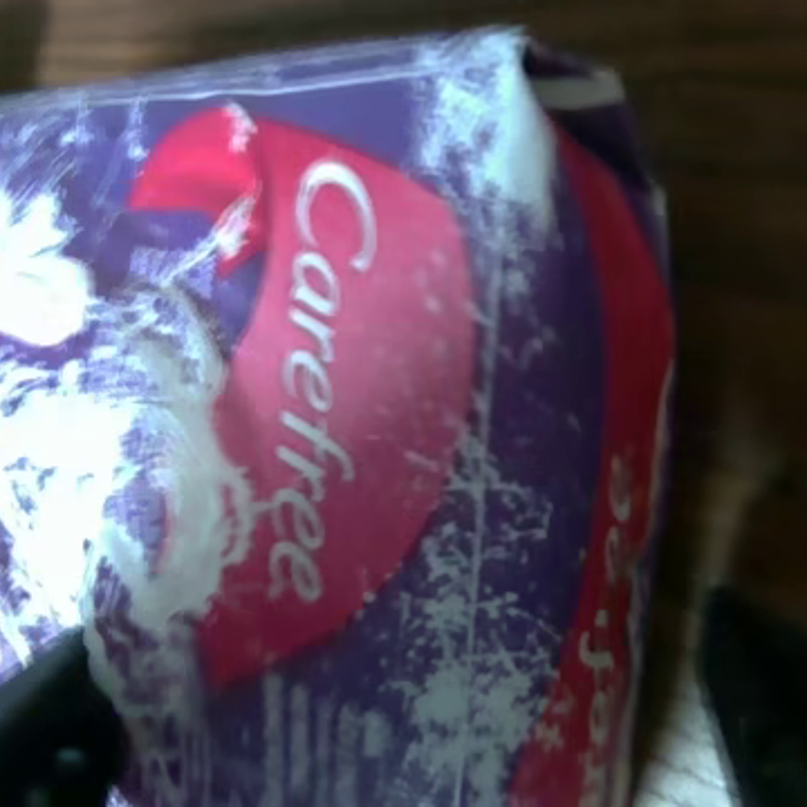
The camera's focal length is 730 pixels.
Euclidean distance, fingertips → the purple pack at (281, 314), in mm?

52 mm

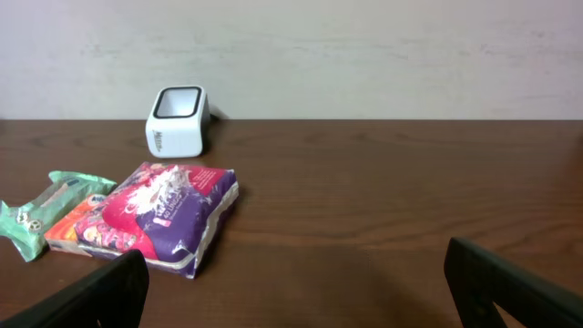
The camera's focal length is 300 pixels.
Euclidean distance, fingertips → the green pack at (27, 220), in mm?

352 mm

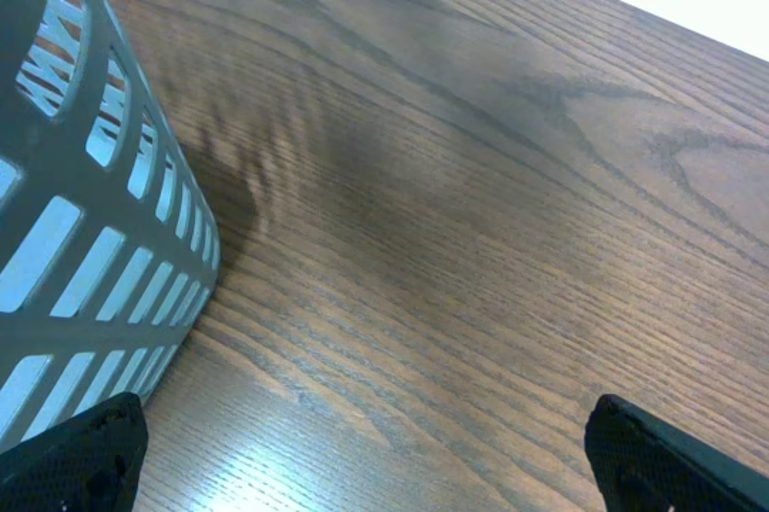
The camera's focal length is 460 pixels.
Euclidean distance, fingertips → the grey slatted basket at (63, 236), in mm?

74 mm

